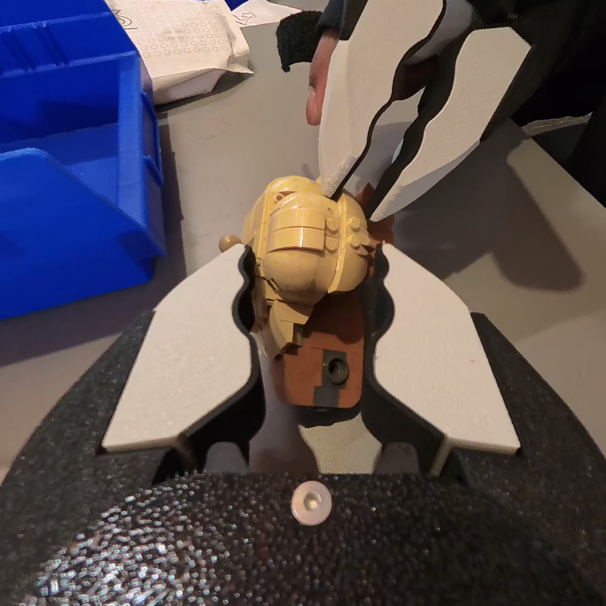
From where the picture was taken, pixel (107, 220) is about 15.3 centimetres away.
Relative to the camera, the grey tabletop located at (522, 308) sits at a depth of 18.7 centimetres.
In terms of distance to the camera, between pixel (13, 426) and pixel (148, 99) the larger belongs to pixel (148, 99).
The estimated depth of pixel (235, 439) from the camera is 7.6 centimetres.
Looking through the camera, pixel (153, 510) is about 5.2 centimetres away.
The depth of pixel (274, 110) is 29.7 centimetres.
